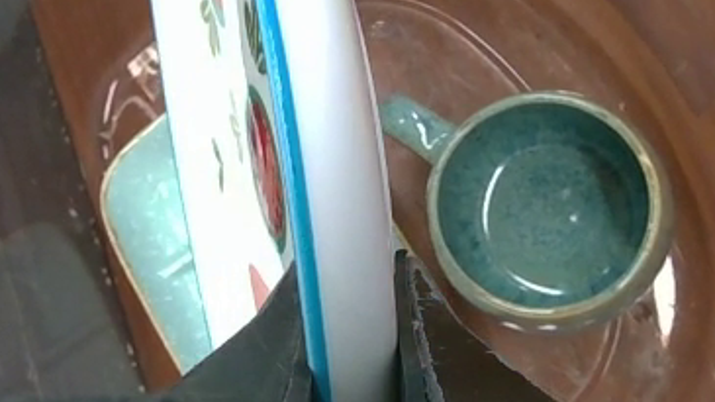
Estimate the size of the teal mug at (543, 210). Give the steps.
True size ≈ 9.7 cm
Endpoints: (428, 214), (673, 207)
Size in pixels = √((673 − 428)² + (214 − 207)²) = 245 px
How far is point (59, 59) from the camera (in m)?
0.443
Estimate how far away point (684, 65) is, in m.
0.316
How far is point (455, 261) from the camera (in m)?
0.320
